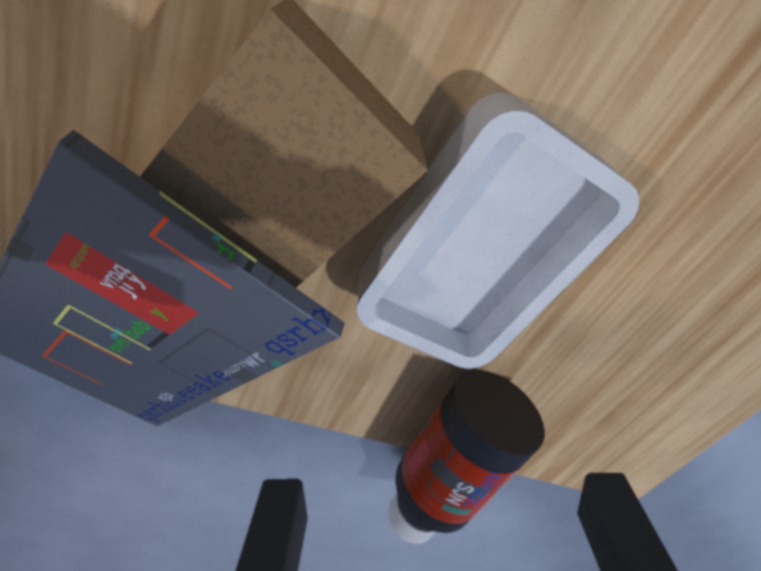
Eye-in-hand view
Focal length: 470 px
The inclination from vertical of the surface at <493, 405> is 0°.
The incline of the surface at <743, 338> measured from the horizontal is 0°.
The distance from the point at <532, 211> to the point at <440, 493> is 138 mm.
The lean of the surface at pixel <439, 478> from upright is 46°.
